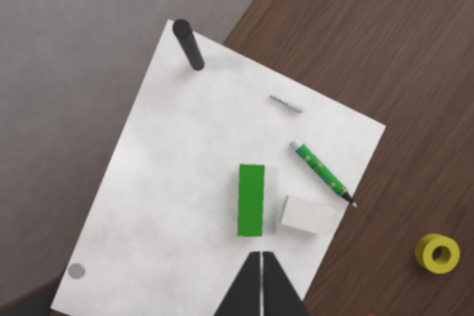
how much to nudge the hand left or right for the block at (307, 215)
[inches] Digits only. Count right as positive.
+2.7
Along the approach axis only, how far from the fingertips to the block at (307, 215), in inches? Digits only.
9.0
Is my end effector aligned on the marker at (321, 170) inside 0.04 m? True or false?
False.
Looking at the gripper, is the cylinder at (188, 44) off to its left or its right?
left
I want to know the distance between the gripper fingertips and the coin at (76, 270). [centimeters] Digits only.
39.8
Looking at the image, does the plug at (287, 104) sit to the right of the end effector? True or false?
True.
